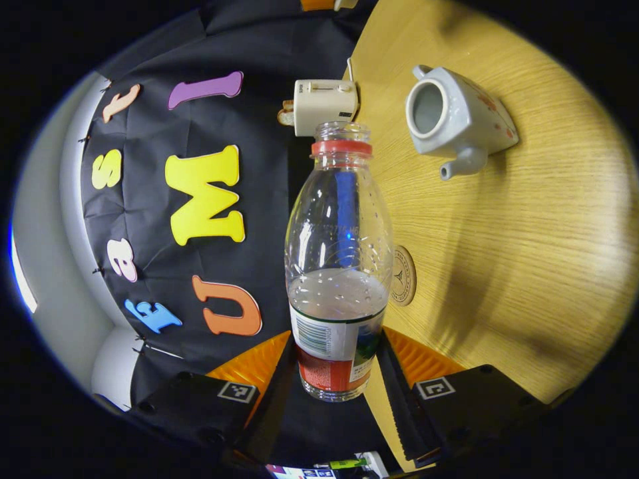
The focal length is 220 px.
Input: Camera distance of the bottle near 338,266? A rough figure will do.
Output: 0.10 m from the camera.
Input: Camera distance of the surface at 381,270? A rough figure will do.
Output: 0.10 m from the camera.
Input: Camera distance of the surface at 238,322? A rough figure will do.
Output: 0.73 m from the camera.
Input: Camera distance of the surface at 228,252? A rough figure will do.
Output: 0.66 m from the camera.
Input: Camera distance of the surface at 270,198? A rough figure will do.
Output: 0.61 m from the camera.
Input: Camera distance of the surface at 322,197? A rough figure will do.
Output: 0.10 m from the camera.
